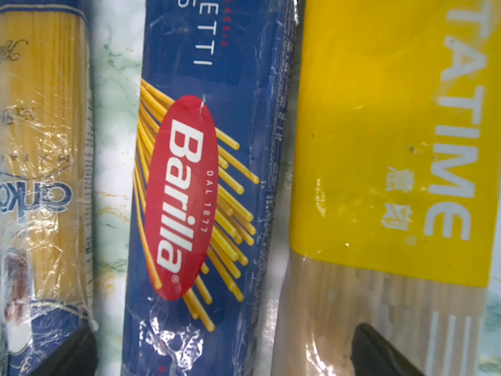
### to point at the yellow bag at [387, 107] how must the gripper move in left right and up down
right: 6 cm; up: 6 cm

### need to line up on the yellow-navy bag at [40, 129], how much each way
left: 10 cm; up: 4 cm

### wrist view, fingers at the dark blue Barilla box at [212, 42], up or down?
up

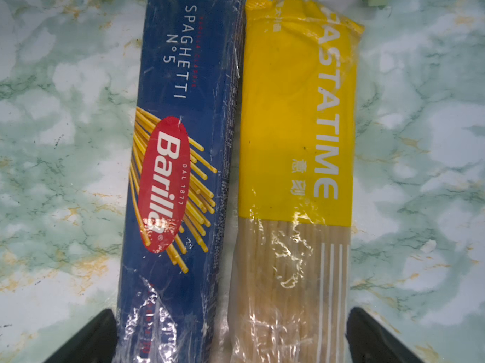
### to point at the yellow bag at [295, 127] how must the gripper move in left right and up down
right: 4 cm; up: 5 cm

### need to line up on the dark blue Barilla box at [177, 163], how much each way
left: 3 cm; up: 3 cm

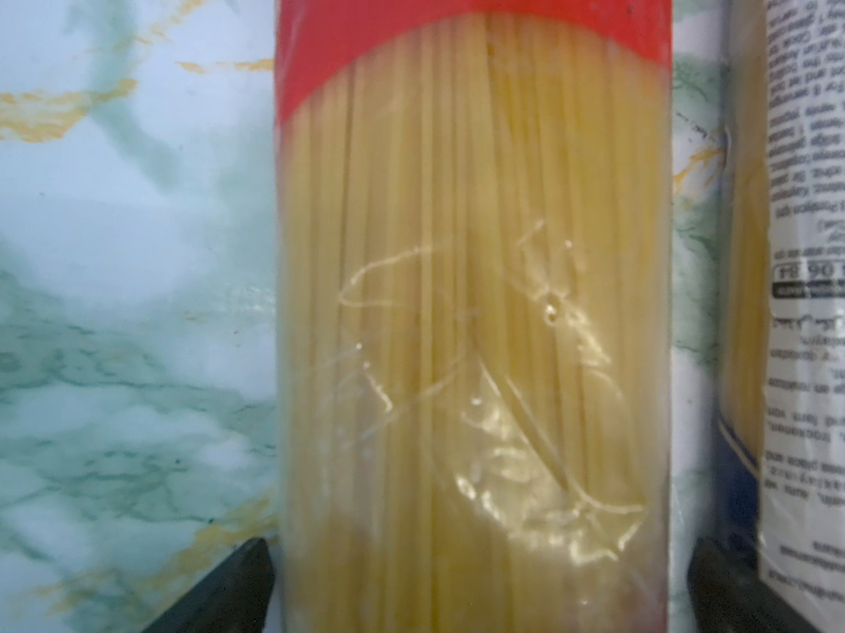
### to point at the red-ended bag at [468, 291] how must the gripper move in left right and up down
left: 0 cm; up: 6 cm

